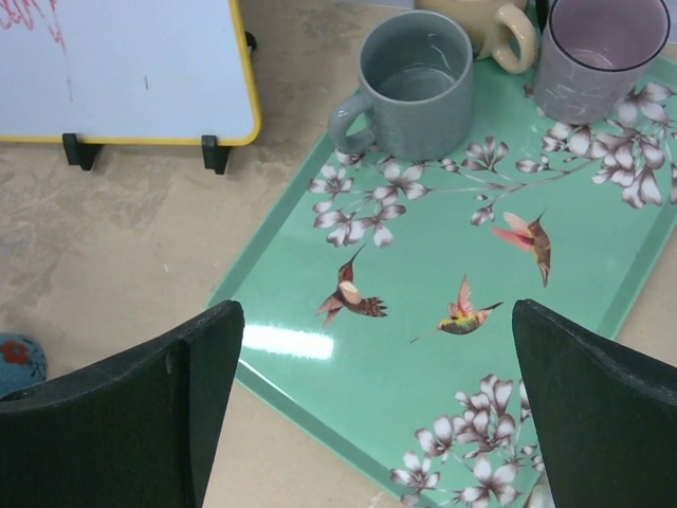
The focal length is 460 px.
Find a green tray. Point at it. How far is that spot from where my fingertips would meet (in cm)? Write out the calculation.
Where the fingertips would meet: pixel (377, 308), depth ≈ 15.0 cm
Green tray: pixel (390, 397), depth ≈ 38.4 cm
Forward = object depth - fingertip depth = 38.4 - 15.0 = 23.4 cm
Right of the fingertips ≈ 0.9 cm
Down from the fingertips ≈ 9.8 cm
Straight-line distance = √(forward² + right² + down²) = √(23.4² + 0.9² + 9.8²) = 25.4 cm
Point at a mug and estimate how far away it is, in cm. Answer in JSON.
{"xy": [415, 106], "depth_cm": 35.3}
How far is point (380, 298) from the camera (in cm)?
40.5
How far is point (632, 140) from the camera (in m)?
0.413
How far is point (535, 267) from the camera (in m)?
0.395
